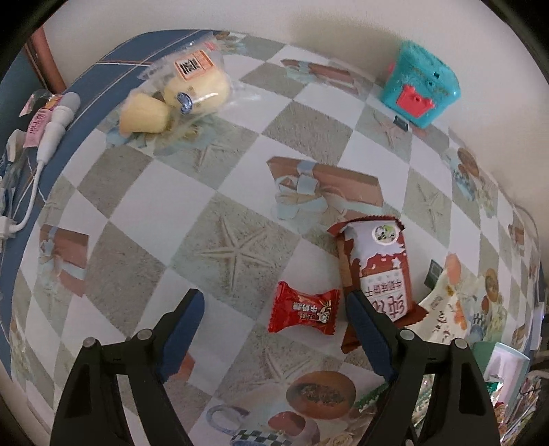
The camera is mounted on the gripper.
Point <166, 375>: more than 4.2 in from the lens or not? (Y/N)

N

What's nearer the camera in this picture, point <154, 226> or point <422, 109>?

point <154, 226>

What's the distance from my viewpoint to point <191, 368>? (in inches)

4.2

what depth is point <378, 336> at
(in inches)

2.9

So how far away from us is point <263, 359> in this picture? (in inches)

4.5

Tell me if point <398, 350> is beyond 1 in from the camera. (Y/N)

Y

I'm wondering how far point <422, 109> is from point <154, 226>. (in inches)

11.5

